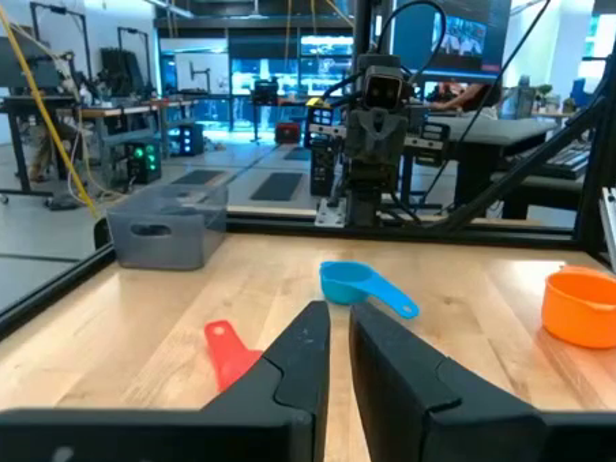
<question>If the gripper moved sideways into the light blue cup at 353,281, which side of the gripper, left or right, would trail behind the contact, as the camera sees it?</question>
<answer>Left</answer>
<question>Would pushing the light blue cup at 353,281 away from the orange cup at 596,307 send it rightward in this image?</question>
<answer>No</answer>
<question>Relative to the orange cup at 596,307, is a rightward gripper move in the camera view a move toward or away from it?</question>
<answer>Toward</answer>
